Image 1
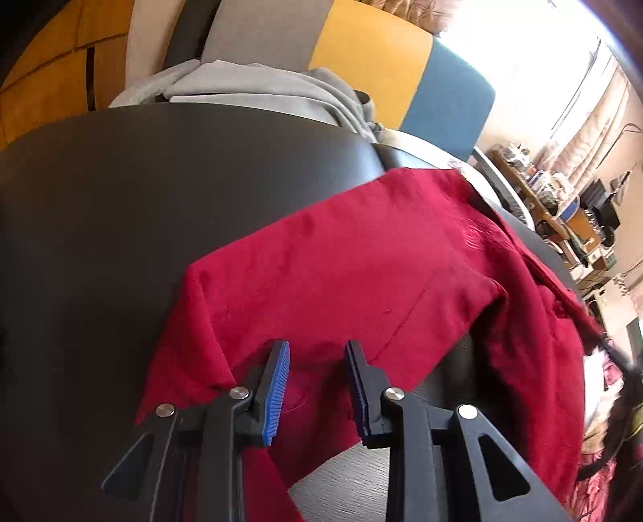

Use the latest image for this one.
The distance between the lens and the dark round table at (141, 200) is 159 mm.
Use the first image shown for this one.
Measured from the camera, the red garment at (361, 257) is 171 mm away.
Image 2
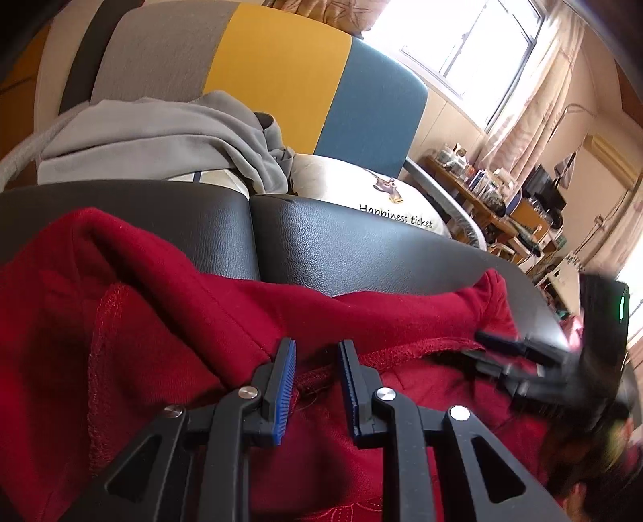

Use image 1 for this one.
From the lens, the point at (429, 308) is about 160 mm away.
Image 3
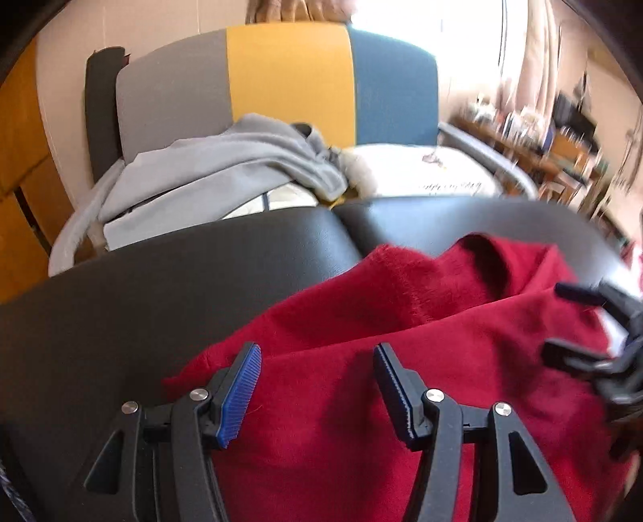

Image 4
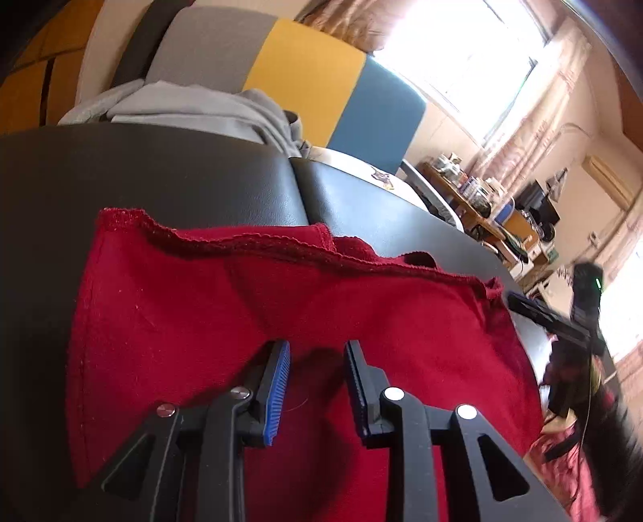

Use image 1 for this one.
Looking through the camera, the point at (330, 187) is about 236 mm away.
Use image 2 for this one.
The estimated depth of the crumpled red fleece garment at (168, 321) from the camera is 98 mm.
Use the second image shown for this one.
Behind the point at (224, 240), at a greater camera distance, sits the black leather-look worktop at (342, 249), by 53 mm.
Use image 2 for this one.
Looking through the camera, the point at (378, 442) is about 65 mm away.
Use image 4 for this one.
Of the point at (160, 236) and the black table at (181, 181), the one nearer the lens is the point at (160, 236).
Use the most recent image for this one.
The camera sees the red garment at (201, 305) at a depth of 121 mm.
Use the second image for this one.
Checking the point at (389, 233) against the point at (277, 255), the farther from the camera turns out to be the point at (389, 233).
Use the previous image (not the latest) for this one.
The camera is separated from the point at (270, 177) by 490 mm.
